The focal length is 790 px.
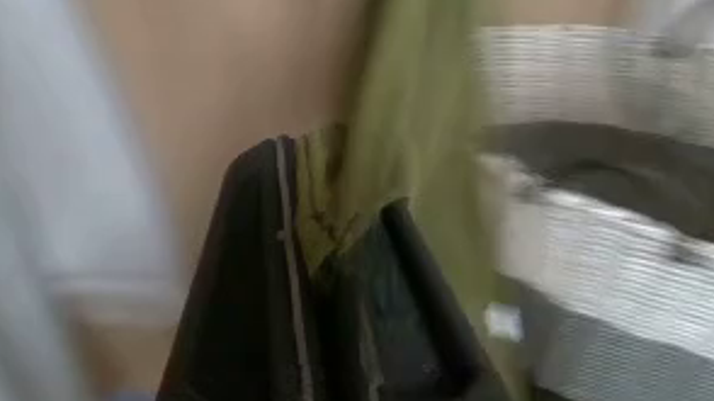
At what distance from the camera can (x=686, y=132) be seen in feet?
3.50

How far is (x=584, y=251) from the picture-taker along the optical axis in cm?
79.5

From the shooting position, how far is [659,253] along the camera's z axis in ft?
2.43

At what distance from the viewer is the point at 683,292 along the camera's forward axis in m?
0.75

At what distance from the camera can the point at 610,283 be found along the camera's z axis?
799 mm

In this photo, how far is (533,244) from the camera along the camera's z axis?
0.81 m

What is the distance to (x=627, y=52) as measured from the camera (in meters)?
1.03

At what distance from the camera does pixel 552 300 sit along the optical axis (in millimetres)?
844
